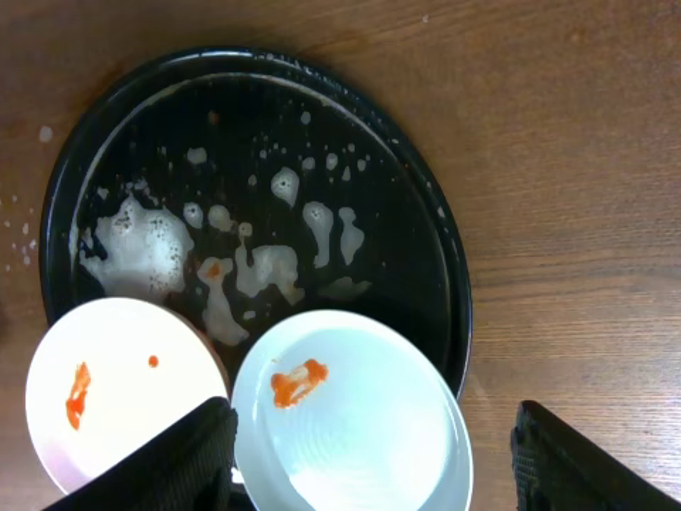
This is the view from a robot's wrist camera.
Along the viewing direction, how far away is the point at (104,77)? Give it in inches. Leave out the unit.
15
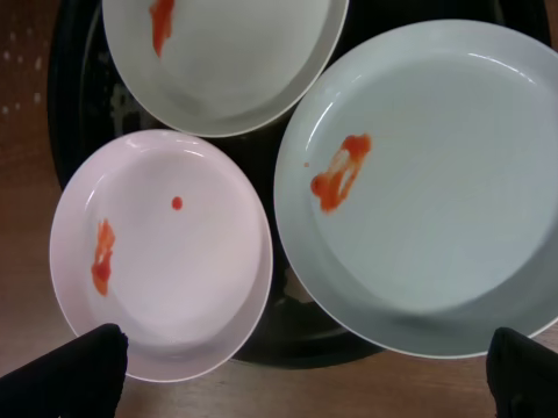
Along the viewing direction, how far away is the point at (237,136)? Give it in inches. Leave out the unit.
11
